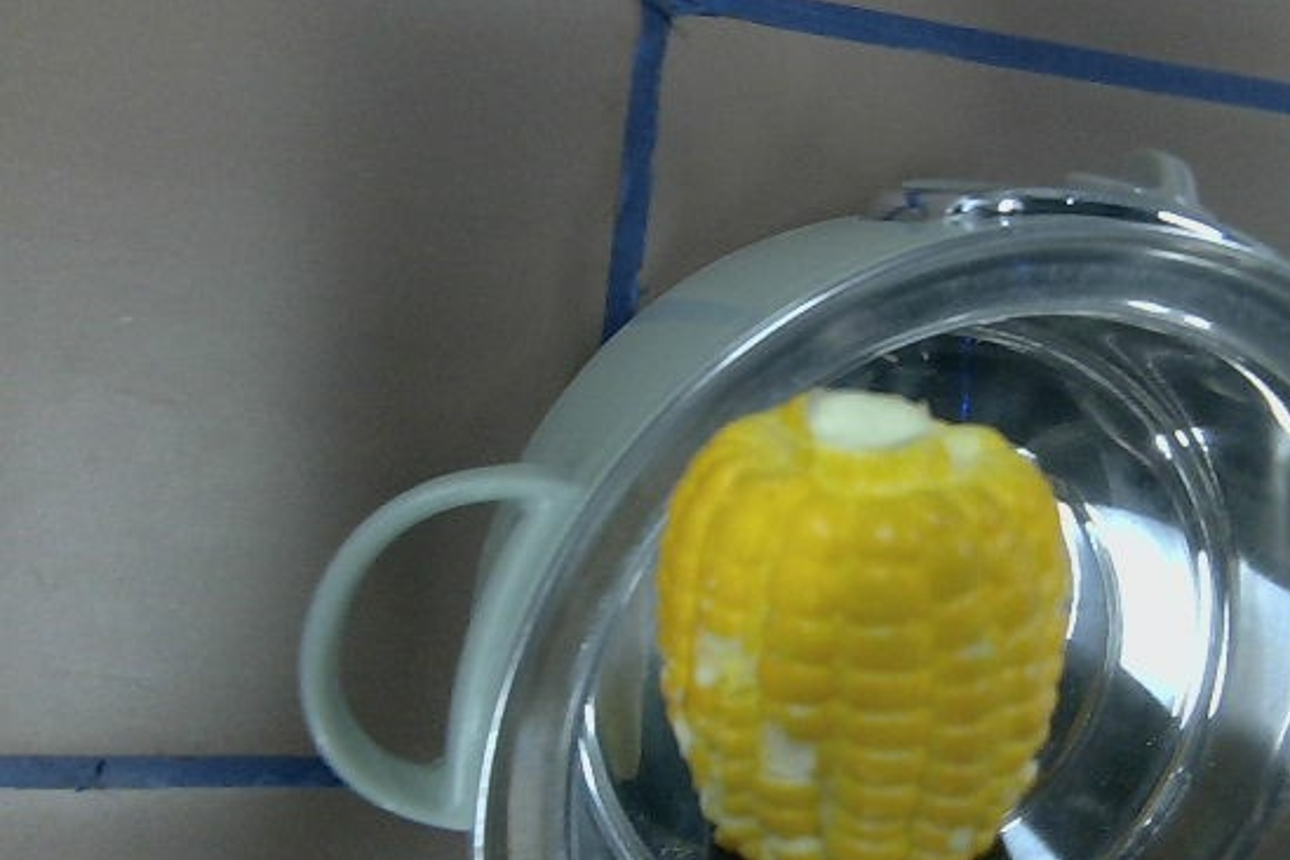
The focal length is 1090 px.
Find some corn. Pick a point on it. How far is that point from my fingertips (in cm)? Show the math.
Where the fingertips would meet: pixel (842, 843), depth ≈ 16.0 cm
Corn: pixel (863, 572), depth ≈ 10.7 cm
Ahead = object depth - fingertip depth = 10.7 - 16.0 = -5.3 cm
Right of the fingertips ≈ -0.2 cm
Down from the fingertips ≈ -4.6 cm
Total distance = √(ahead² + right² + down²) = √((-5.3)² + (-0.2)² + (-4.6)²) = 7.0 cm
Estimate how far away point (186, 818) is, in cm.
32.7
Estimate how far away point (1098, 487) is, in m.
0.331
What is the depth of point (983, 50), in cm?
33.9
